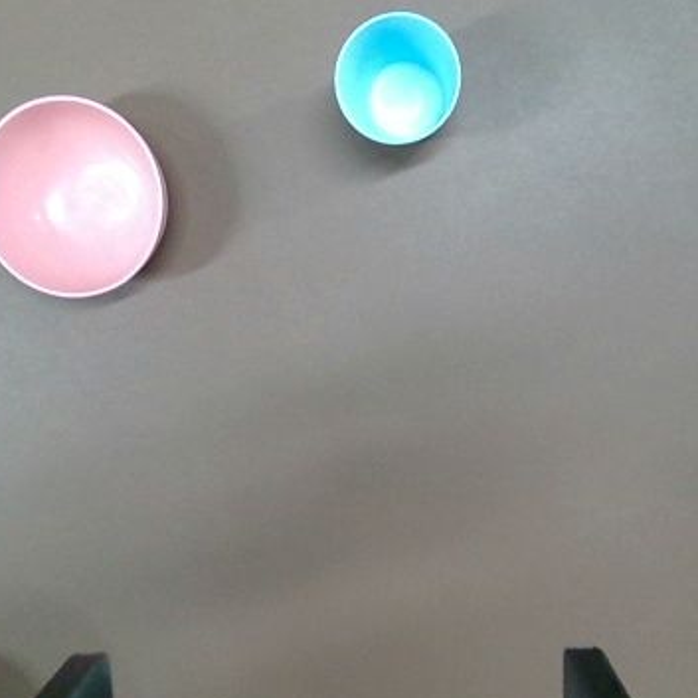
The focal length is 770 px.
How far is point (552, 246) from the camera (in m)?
0.548
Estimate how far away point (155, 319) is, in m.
0.583
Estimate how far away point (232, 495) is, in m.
0.604
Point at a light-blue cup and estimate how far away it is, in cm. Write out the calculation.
Position in the image: (398, 72)
Endpoints: (397, 12), (397, 145)
Size in pixels = 145 - 12 = 133 px
True size: about 9.1 cm
Distance = focal length * true size / size in pixels = 770 * 9.1 / 133 = 52.7 cm
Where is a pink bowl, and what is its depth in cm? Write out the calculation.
Position in the image: (68, 180)
Endpoints: (2, 263), (135, 130)
Size in pixels = sqrt((135 - 2)^2 + (263 - 130)^2) = 188 px
True size: about 13.4 cm
Distance = focal length * true size / size in pixels = 770 * 13.4 / 188 = 54.9 cm
